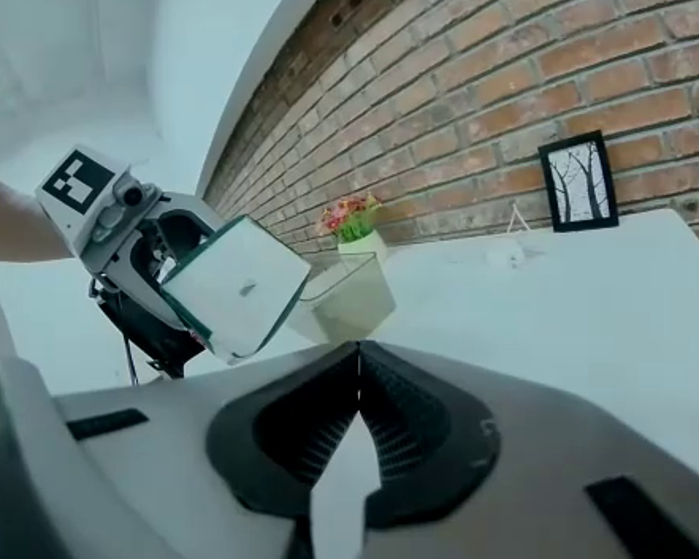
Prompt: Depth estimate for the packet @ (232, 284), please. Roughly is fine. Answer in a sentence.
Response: The camera sees the packet @ (232, 284) at a depth of 0.15 meters.

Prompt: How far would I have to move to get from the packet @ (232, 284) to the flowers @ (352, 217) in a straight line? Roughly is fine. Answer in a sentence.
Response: distance from the packet @ (232, 284) to the flowers @ (352, 217) is roughly 0.45 meters

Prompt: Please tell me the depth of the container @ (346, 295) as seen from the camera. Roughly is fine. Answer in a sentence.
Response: In this image, the depth of the container @ (346, 295) is roughly 0.32 meters.

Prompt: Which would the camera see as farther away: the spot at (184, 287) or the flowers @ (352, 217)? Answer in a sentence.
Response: Given the spot at (184, 287) and the flowers @ (352, 217), the farther one from the lens is the flowers @ (352, 217).

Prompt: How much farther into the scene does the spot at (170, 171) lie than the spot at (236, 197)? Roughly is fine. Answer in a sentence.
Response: From the camera, the spot at (170, 171) is more distant than the spot at (236, 197) by 0.67 meters.

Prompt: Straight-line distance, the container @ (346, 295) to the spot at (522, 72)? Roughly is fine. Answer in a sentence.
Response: A string stretched from the container @ (346, 295) to the spot at (522, 72) would measure 0.47 meters.

